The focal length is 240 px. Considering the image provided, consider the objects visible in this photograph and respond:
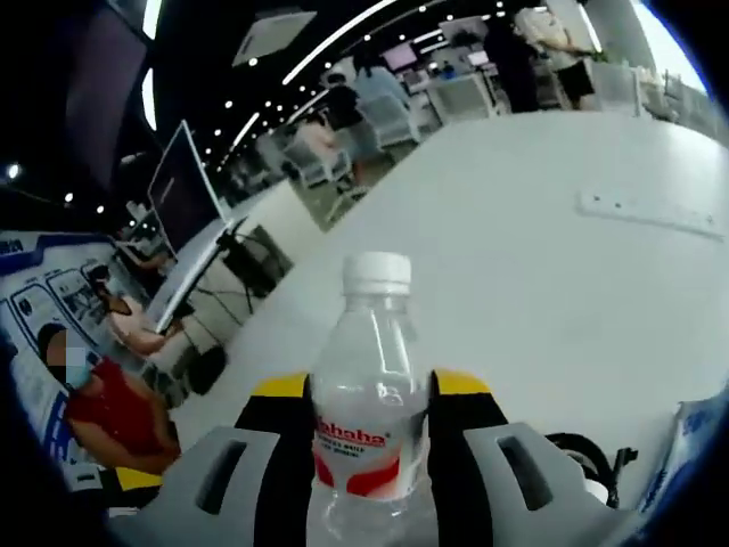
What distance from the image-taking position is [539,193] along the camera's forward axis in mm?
267

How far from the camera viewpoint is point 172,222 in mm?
460

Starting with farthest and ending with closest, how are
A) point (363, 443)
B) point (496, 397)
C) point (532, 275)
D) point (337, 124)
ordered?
1. point (337, 124)
2. point (532, 275)
3. point (496, 397)
4. point (363, 443)

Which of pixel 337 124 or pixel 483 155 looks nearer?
pixel 483 155

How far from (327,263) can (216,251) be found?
20.3cm

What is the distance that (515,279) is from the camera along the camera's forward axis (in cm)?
20.2

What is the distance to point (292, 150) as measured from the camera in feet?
7.262

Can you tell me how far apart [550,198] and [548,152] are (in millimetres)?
182

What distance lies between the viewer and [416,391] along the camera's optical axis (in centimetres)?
8.6

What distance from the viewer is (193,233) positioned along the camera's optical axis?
442 mm

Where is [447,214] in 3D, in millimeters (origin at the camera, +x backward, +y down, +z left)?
(-335, -80, -114)

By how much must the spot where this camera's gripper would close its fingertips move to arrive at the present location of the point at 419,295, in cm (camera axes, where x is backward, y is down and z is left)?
(-12.3, -2.7, -4.2)

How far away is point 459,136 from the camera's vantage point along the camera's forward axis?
23.94 inches

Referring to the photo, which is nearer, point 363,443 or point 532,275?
point 363,443

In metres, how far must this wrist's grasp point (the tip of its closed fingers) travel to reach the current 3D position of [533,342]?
0.120

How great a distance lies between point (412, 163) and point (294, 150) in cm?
206.4

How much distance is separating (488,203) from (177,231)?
0.681 meters

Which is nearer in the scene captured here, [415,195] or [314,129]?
[415,195]

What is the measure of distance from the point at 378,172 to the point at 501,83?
1818 millimetres

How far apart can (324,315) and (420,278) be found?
13.0 cm

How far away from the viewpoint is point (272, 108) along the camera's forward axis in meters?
3.536

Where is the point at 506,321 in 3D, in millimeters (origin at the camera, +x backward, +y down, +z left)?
(-177, 45, -116)

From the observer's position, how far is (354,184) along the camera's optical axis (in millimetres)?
2599

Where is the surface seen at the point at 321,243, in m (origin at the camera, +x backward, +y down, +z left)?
(-0.470, -0.051, 0.094)

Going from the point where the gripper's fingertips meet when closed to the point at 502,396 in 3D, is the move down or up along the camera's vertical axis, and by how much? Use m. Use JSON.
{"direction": "down", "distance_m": 0.036}

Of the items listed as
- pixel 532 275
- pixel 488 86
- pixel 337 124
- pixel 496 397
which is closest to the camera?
pixel 496 397

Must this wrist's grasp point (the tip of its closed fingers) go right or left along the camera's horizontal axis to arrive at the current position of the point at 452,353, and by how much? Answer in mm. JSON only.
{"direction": "right", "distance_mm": 58}
